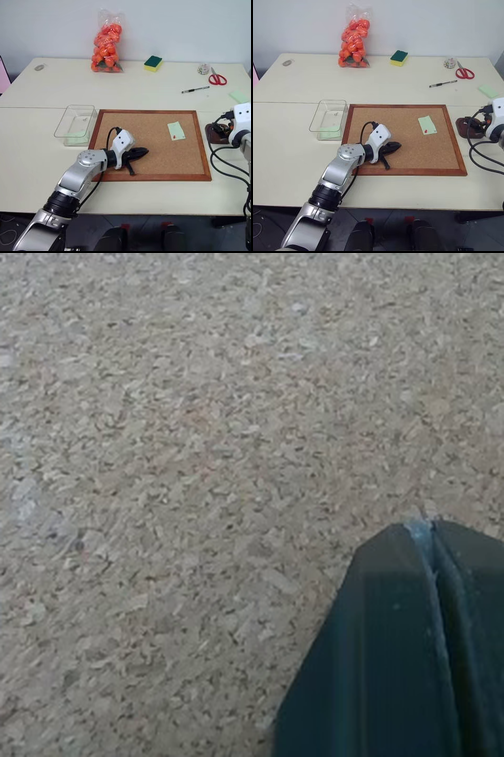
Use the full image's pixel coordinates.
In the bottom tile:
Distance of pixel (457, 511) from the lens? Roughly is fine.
Around 109mm
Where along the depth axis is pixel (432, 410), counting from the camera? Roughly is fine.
Around 121mm
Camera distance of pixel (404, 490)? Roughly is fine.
Around 112mm
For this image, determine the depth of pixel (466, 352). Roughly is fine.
Around 129mm
